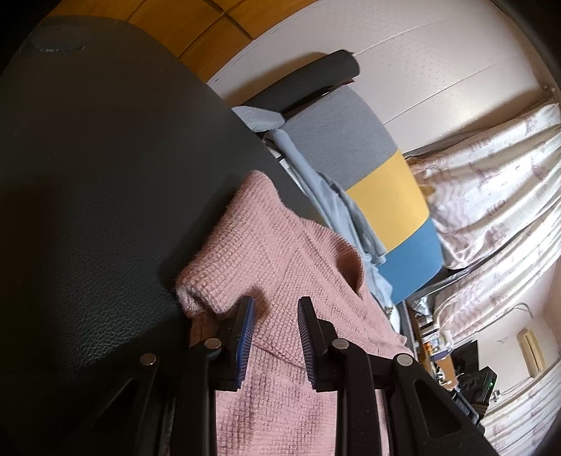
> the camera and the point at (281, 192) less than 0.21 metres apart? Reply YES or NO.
NO
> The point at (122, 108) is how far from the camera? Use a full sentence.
From the lens, the point at (122, 108) is about 13.1 centimetres away.
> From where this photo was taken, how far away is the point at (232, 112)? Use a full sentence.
From the viewpoint of this photo, the point at (232, 112) is 34.5 centimetres away.
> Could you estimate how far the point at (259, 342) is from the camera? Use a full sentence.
Seen from the camera, the point at (259, 342) lies at a depth of 11.0 centimetres.
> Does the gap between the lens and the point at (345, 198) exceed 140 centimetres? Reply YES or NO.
NO
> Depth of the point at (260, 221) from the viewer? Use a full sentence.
The distance from the camera to the point at (260, 221) is 15.9 centimetres.
